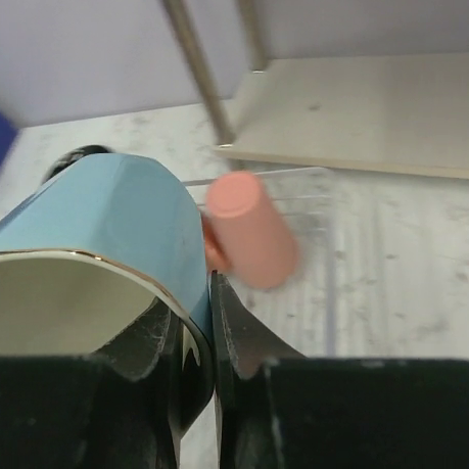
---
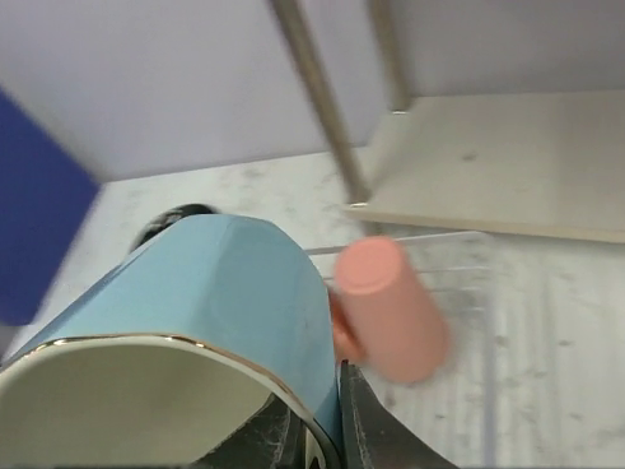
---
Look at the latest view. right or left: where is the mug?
Left.
